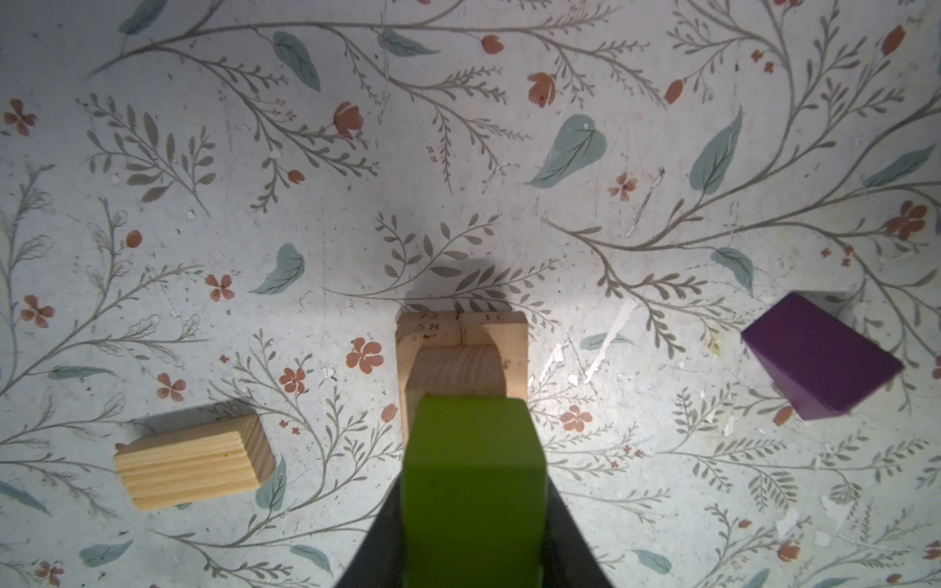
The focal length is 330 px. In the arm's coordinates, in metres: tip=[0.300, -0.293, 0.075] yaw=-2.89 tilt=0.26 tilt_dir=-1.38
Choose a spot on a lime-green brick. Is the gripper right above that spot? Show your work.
Lime-green brick: at (473, 489)
Where the gripper would land: (468, 486)
Gap right in the picture ~ 0.000 m
Gap up in the picture ~ 0.020 m
Picture right, in the arm's axes = (cos(yaw), sin(yaw)) = (cos(-2.89), sin(-2.89)) = (-0.969, -0.249)
Picture up, in the arm's axes = (-sin(yaw), cos(yaw)) = (0.249, -0.969)
Move = gap right * picture right + gap up * picture up = 0.000 * (-0.969, -0.249) + 0.020 * (0.249, -0.969) = (0.005, -0.019) m
Goal = tip + move = (0.300, -0.293) + (0.005, -0.019) = (0.305, -0.312) m
Distance to move = sqrt(0.005**2 + (-0.019)**2) = 0.01965 m
Lined up (within 0.02 m)? 0.01965 < 0.02, so yes
